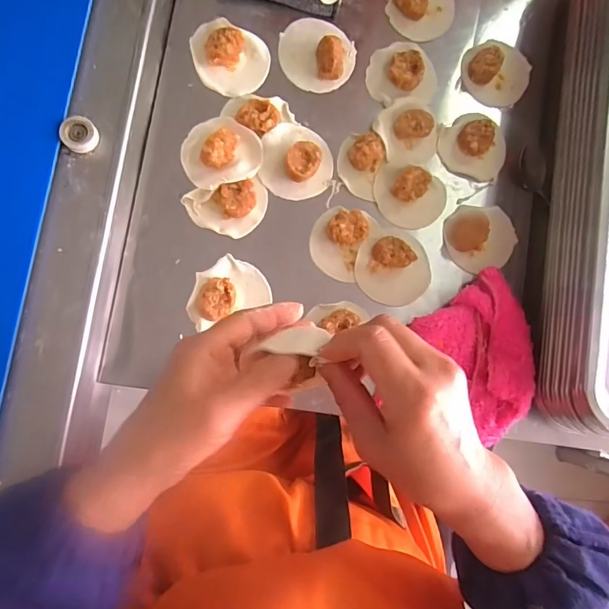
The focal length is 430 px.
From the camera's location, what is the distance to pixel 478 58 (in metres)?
0.49

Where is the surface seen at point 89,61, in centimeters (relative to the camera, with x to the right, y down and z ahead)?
(-19.8, -22.4, 39.6)

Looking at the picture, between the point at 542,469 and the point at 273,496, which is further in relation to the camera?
the point at 542,469

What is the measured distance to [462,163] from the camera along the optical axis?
51.0cm

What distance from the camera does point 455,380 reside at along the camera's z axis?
0.23 meters

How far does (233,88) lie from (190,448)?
39.0 centimetres

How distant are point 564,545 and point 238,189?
1.268ft

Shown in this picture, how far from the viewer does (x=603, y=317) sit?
0.39m

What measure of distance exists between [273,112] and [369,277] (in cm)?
20.0

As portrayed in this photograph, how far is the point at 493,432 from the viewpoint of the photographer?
0.45 metres

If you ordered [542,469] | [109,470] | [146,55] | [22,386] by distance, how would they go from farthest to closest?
[542,469] > [146,55] > [22,386] > [109,470]

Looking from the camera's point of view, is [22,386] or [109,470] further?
[22,386]

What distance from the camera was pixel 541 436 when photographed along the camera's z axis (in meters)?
1.26

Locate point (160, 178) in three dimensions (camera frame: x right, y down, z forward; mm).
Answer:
(-150, -131, 448)

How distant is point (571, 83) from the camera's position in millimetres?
484

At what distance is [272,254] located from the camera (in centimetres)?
45.6

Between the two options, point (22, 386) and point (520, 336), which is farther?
point (520, 336)

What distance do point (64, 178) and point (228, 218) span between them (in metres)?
0.15

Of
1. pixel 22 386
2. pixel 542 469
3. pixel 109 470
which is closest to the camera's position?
pixel 109 470

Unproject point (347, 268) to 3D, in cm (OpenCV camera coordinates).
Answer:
(4.7, -3.8, 46.2)

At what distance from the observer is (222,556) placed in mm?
362

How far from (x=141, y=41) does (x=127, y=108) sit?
0.216 feet

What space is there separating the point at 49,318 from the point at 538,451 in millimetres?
1362
